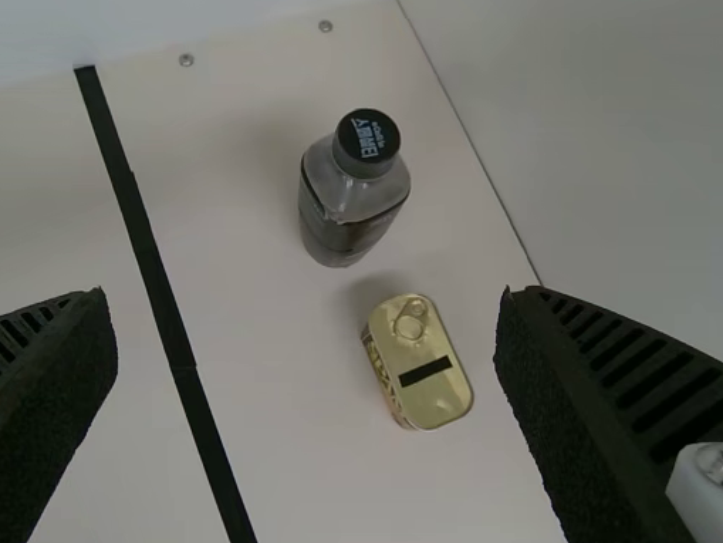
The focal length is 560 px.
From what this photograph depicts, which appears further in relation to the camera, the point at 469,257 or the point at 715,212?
the point at 469,257

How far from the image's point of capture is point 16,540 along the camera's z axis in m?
0.08

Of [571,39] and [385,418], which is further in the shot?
[385,418]

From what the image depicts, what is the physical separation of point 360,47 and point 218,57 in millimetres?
139

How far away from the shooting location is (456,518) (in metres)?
0.43

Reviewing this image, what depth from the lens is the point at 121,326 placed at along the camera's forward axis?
0.44 metres

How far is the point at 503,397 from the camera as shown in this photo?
0.47m

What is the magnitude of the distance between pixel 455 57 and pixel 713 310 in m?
0.31

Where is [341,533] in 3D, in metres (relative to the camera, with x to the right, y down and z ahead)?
(-0.015, 0.197, 0.418)

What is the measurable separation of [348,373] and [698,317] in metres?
0.25

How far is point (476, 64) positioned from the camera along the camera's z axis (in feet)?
1.61

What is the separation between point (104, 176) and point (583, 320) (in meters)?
0.46

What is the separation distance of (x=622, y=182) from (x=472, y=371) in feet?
0.62

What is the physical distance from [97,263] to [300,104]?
23.0 centimetres

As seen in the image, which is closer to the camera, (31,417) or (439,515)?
(31,417)

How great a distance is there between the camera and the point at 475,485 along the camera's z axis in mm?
445

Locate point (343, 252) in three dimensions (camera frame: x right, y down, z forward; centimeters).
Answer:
(-1.4, -1.5, 43.0)

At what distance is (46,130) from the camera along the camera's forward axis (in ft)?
1.55

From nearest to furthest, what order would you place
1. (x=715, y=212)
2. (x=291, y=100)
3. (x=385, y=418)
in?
(x=715, y=212)
(x=385, y=418)
(x=291, y=100)

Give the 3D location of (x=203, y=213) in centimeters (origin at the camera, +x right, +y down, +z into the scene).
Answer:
(-13.5, -4.9, 47.4)

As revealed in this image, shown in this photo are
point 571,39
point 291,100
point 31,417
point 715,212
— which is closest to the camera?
point 31,417

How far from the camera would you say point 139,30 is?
48.5 cm

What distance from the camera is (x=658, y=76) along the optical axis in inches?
13.03
